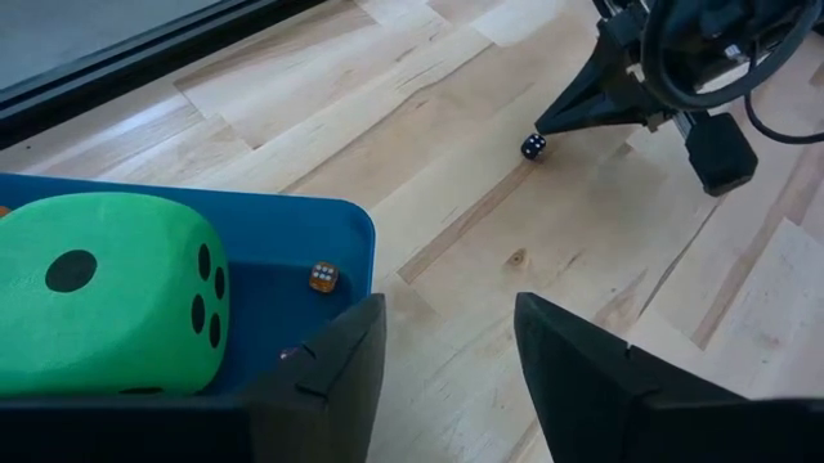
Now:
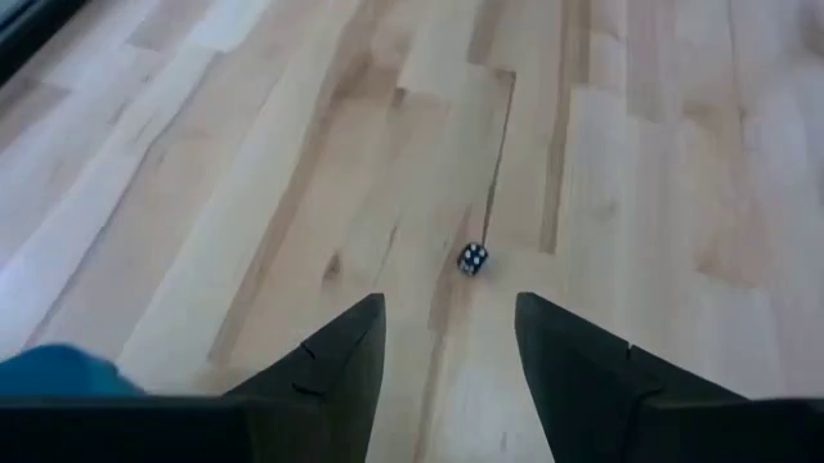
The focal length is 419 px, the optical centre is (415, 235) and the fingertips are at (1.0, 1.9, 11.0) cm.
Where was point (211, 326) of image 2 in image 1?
[410, 249]
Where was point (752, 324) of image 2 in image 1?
out of view
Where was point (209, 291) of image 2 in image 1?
[417, 223]
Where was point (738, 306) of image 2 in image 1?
out of view
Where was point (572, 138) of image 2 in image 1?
[763, 263]
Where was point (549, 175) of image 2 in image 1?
[727, 282]
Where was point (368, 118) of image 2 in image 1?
[592, 158]
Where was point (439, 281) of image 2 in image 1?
[599, 313]
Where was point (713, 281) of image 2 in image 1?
out of view
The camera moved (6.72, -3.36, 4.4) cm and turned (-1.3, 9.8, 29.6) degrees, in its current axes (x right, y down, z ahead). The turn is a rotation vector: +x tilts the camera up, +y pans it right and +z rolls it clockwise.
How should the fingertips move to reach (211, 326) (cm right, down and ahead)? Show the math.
Match in image 1: (410, 249)
Lens distortion: small
With the camera's turn undone = (410, 249) rotated by (1.3, -9.8, -29.6) degrees = (346, 259)
Parallax in x = 346 − 211 = 135 px
Pixels from centre = 346 − 415 = -69 px
Depth = (focal length × move right − pixels from centre × move ahead) ÷ parallax = (419 × 6.72 − (-69) × 4.4) ÷ 135 = (2815.68 − (-303.6)) ÷ 135 = 3119.28 ÷ 135 = 23.1 cm
Right of the camera = (x − centre x) × depth ÷ focal length = (211 − 415) × 23.1 ÷ 419 = -11.2 cm
Down from the camera = (y − centre y) × depth ÷ focal length = (326 − 235) × 23.1 ÷ 419 = 5.0 cm
Offset = (right, down, depth) − fingertips = (-11.2, 5.0, 23.1) − (1.0, 1.9, 11.0) = (-12.2, 3.1, 12.1) cm
Would closing now pinch that exact spot? no
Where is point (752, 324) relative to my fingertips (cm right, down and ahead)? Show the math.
Match in image 1: out of view, so can't triangulate
Depth ≈ 24.2 cm
Right of the camera ≈ 19.8 cm
Down from the camera ≈ 5.3 cm
Offset = (right, down, depth) − fingertips = (19.8, 5.3, 24.2) − (1.0, 1.9, 11.0) = (18.8, 3.4, 13.2) cm
Would closing now pinch that exact spot? no
